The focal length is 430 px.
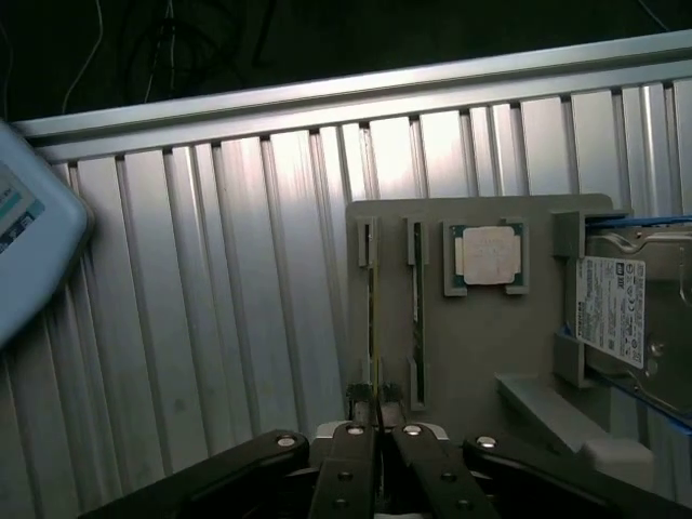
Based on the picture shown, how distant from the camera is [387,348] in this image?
13.26 inches

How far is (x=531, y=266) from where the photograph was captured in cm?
33.1

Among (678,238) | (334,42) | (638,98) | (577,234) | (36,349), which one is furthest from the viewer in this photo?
(334,42)

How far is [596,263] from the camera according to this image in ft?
0.917

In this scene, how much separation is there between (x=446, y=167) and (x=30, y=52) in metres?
1.392

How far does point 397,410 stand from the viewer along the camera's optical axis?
0.130 m

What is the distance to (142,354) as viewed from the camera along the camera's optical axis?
0.353m

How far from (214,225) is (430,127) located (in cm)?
19.0

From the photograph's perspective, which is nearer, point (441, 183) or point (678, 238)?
point (678, 238)

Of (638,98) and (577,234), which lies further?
(638,98)

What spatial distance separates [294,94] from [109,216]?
0.592 ft

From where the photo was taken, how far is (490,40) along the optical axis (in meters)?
1.131

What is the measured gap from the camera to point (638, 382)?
242mm

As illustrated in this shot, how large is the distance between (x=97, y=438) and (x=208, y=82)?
3.443 feet

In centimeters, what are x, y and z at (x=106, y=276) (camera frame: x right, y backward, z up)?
(-19.7, -34.9, -0.9)

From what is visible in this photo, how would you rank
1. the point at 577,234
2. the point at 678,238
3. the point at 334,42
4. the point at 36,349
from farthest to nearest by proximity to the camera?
the point at 334,42, the point at 36,349, the point at 577,234, the point at 678,238

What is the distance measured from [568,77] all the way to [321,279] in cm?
25.2

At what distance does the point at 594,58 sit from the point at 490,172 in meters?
0.118

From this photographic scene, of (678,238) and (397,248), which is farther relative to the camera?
(397,248)

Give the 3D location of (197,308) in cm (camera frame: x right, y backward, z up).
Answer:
(-12.2, -35.0, -3.6)

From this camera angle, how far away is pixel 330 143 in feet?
1.115

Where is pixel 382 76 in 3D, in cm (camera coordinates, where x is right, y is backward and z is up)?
(2.9, -33.4, 14.9)

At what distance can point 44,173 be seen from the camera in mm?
314
